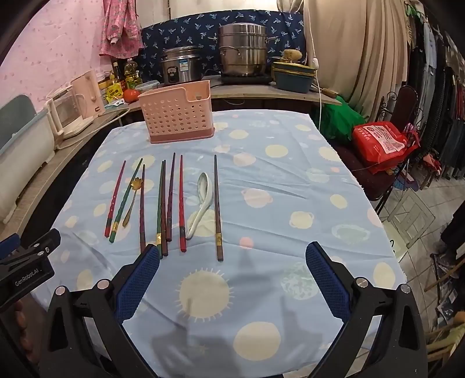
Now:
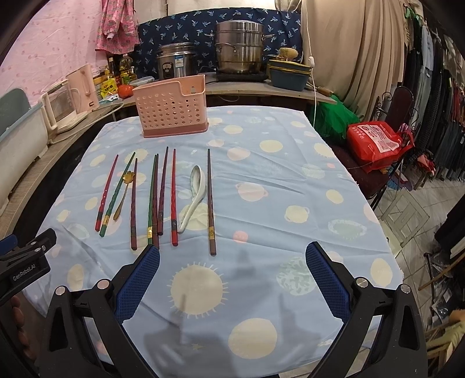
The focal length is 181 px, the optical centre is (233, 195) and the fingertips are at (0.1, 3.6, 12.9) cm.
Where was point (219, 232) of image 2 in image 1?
[226, 239]
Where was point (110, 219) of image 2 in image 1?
[120, 225]
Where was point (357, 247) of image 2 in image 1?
[360, 251]
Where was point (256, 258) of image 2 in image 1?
[261, 264]
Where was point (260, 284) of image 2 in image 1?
[264, 288]
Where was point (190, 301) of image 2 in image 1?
[195, 305]
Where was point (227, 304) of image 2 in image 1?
[232, 308]
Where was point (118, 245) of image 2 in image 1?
[128, 251]
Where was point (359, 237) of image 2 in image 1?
[362, 242]
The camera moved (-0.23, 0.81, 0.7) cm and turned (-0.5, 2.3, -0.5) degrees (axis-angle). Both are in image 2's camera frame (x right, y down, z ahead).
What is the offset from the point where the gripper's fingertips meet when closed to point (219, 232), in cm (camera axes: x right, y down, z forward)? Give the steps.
In image 1: (226, 239)
Lens distortion: small
Without the rotation = (226, 239) rotated by (0.5, -2.3, 0.5) degrees = (218, 237)
Parallax in y = 237 - 232 = 5 px, too small to triangulate
Depth by eye ≈ 23.8 cm
Right of the camera = (x - centre x) · depth / focal length = (219 - 233) · 23.8 / 181 = -1.8 cm
Down from the camera = (y - centre y) · depth / focal length = (232 - 195) · 23.8 / 181 = 4.9 cm
From the fingertips = (right, down, depth) - fingertips = (-1.8, 4.9, 23.8) - (0.1, 3.6, 12.9) = (-1.9, 1.3, 10.9) cm
Between the fingers? no
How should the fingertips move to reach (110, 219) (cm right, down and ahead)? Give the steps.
In image 1: (120, 225)
Lens distortion: too large to triangulate
Depth by eye ≈ 25.1 cm
Right of the camera ≈ -20.8 cm
Down from the camera ≈ 4.1 cm
From the fingertips = (right, down, depth) - fingertips = (-20.8, 4.1, 25.1) - (0.1, 3.6, 12.9) = (-20.9, 0.5, 12.2) cm
Between the fingers? no
